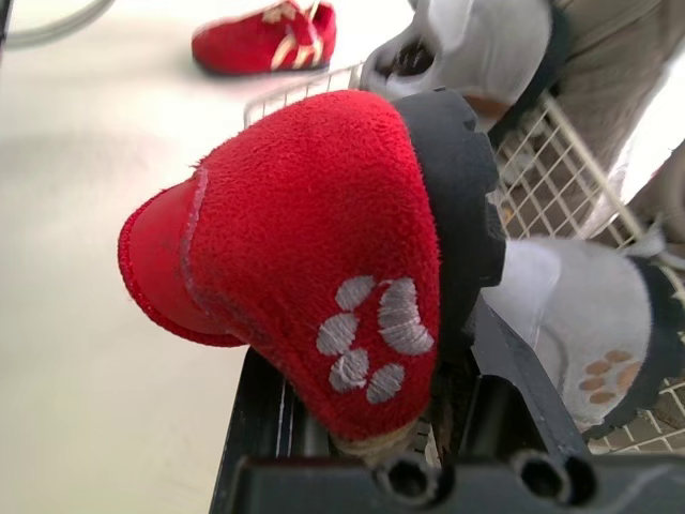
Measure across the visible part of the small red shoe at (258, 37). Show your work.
True size ≈ 15.8 cm
Endpoints: (191, 42), (335, 32)
Size in the image = √((335 − 191)² + (42 − 32)²) = 144 px
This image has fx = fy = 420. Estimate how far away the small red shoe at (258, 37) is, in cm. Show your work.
Depth = focal length × true size / size in the image = 420 × 15.8 / 144 = 46.1 cm
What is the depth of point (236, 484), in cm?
4.4
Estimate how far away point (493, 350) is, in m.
0.07
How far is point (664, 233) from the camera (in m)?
0.13
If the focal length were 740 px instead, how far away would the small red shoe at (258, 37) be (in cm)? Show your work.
Depth = focal length × true size / size in the image = 740 × 15.8 / 144 = 81.2 cm
